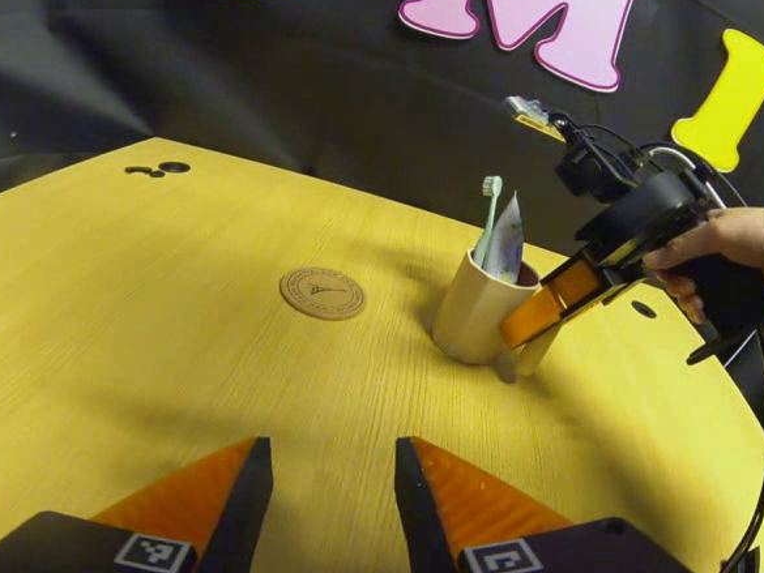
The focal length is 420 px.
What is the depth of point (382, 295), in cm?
46.8
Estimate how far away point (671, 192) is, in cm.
21.4
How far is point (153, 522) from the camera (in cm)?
8.5
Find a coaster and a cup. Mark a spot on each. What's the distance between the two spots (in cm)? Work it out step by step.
Coaster: pixel (323, 293), depth: about 44.5 cm
Cup: pixel (479, 299), depth: about 35.9 cm
Difference in the image plane: about 14.4 cm
Depth difference = 44.5 - 35.9 = 8.6 cm
Distance = sqrt(difference in the image plane^2 + depth difference^2) = sqrt(14.4^2 + 8.6^2) = 16.8 cm
